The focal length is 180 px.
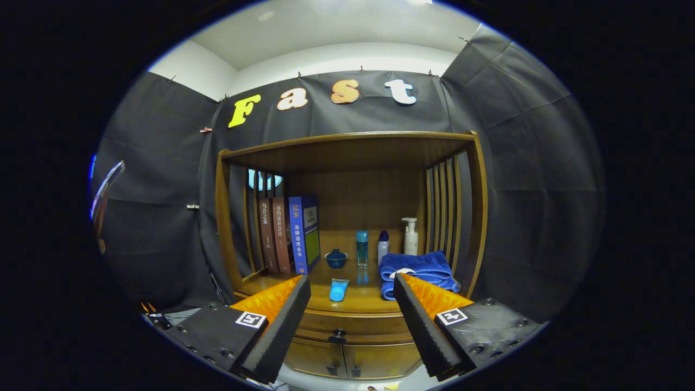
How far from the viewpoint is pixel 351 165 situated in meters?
0.535

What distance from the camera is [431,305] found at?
0.080 metres

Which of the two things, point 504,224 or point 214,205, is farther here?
point 214,205

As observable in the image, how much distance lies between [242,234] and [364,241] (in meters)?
0.939

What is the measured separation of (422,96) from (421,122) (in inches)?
11.16

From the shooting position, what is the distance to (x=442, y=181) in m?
0.450

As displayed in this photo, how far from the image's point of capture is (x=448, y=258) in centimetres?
38.8

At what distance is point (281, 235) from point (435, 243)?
1.513 feet

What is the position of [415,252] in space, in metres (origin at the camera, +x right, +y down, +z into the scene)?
(0.194, 0.176, 0.509)

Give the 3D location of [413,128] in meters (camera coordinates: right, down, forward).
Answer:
(0.371, -0.513, 0.952)

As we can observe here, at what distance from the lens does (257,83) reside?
3.592 feet

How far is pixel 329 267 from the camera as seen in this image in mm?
536

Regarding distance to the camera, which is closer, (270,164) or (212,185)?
(270,164)

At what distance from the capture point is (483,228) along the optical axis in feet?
0.823

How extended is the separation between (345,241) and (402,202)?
259 millimetres

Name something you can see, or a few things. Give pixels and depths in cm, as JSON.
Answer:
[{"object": "wooden desk", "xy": [364, 298], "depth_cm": 34.0}, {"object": "shut drawer", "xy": [353, 324], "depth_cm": 26.9}, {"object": "folded blue towel", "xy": [417, 270], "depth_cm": 35.0}, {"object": "small bowl", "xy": [336, 258], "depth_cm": 52.0}, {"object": "blue tube", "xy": [338, 290], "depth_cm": 36.1}]

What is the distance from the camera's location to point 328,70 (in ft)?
3.493

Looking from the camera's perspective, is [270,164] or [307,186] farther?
[307,186]
